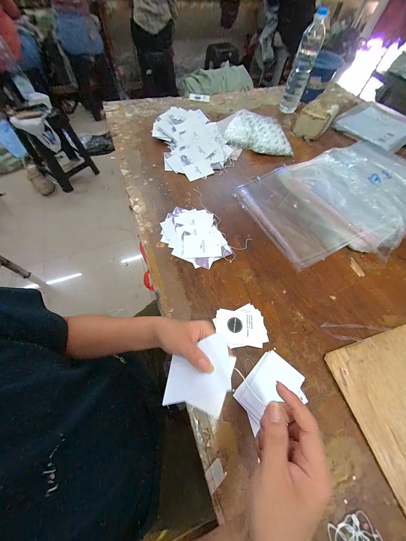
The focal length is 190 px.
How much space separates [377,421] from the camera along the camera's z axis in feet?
1.053

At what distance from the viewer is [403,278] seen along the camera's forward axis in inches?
18.07

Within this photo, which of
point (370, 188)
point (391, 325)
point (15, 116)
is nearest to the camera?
point (391, 325)

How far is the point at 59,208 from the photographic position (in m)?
1.515

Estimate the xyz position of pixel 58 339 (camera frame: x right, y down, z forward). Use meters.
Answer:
(-0.272, 0.129, 0.352)

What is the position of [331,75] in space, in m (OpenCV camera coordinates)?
(0.551, -0.839, 0.805)

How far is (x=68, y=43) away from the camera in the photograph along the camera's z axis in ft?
5.443

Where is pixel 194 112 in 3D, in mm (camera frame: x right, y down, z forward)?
(-30, -575, 679)

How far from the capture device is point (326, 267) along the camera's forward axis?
47.2cm

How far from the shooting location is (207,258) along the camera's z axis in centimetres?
45.4

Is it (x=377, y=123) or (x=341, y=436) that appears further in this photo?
(x=377, y=123)

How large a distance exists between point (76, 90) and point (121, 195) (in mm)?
1425

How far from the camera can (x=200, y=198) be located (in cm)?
55.7

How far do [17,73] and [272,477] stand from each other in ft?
7.053

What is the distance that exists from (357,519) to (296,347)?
0.230 metres

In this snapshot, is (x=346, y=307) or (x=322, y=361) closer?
(x=322, y=361)

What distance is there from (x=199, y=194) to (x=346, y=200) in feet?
1.432

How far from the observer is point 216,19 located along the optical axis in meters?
1.771

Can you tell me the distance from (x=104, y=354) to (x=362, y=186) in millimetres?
755

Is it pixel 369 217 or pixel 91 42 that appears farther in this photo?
pixel 91 42

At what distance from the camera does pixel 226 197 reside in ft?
1.851

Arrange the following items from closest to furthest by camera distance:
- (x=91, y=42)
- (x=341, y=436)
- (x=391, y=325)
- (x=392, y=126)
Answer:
(x=341, y=436)
(x=391, y=325)
(x=392, y=126)
(x=91, y=42)

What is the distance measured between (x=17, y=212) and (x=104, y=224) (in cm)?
68.9
